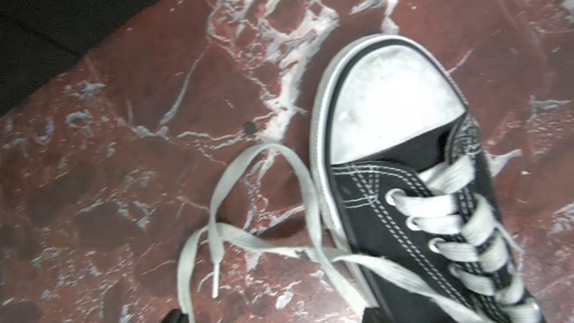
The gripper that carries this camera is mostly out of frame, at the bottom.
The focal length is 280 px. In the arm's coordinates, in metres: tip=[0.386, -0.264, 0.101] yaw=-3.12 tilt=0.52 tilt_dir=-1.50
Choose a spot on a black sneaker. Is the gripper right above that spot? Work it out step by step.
Black sneaker: at (401, 176)
Where the gripper would land: (277, 254)
Gap right in the picture ≈ 0.063 m
Gap up in the picture ≈ 0.045 m
Picture right, in the arm's axes = (cos(yaw), sin(yaw)) = (cos(-3.12), sin(-3.12)) = (-1.000, -0.022)
Picture up, in the arm's axes = (-sin(yaw), cos(yaw)) = (0.022, -1.000)
Move = gap right * picture right + gap up * picture up = 0.063 * (-1.000, -0.022) + 0.045 * (0.022, -1.000) = (-0.062, -0.046) m
New position = tip + move = (0.386, -0.264) + (-0.062, -0.046) = (0.324, -0.310) m
Length of the move = sqrt((-0.062)^2 + (-0.046)^2) = 0.077 m
Lined up (within 0.02 m)? 0.077 >= 0.02, so no
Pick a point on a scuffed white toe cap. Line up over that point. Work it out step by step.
Scuffed white toe cap: at (399, 99)
Where the gripper would land: (277, 254)
Gap right in the picture ≈ 0.061 m
Gap up in the picture ≈ 0.080 m
Picture right, in the arm's axes = (cos(yaw), sin(yaw)) = (cos(-3.12), sin(-3.12)) = (-1.000, -0.022)
Picture up, in the arm's axes = (-sin(yaw), cos(yaw)) = (0.022, -1.000)
Move = gap right * picture right + gap up * picture up = 0.061 * (-1.000, -0.022) + 0.080 * (0.022, -1.000) = (-0.059, -0.081) m
New position = tip + move = (0.386, -0.264) + (-0.059, -0.081) = (0.327, -0.345) m
Length of the move = sqrt((-0.059)^2 + (-0.081)^2) = 0.100 m
Lined up before the move (within 0.02 m)? 0.100 >= 0.02, so no
